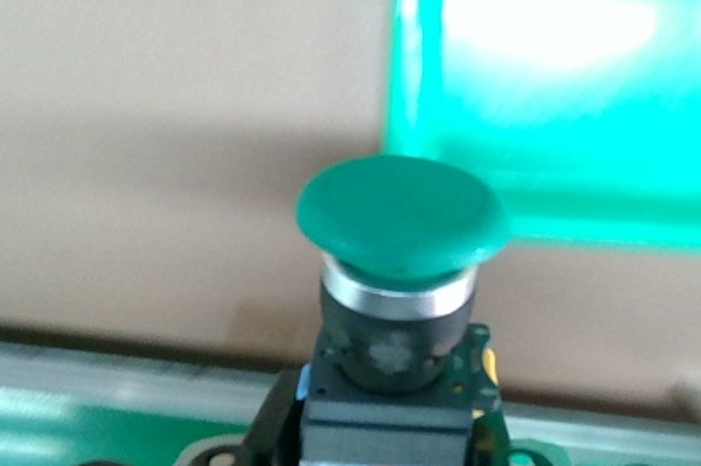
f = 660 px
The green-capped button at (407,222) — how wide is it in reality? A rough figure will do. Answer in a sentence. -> Side to side, the width of the green-capped button at (407,222) is about 4 centimeters.
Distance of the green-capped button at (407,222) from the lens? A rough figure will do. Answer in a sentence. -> In this image, the depth of the green-capped button at (407,222) is roughly 12 centimeters.
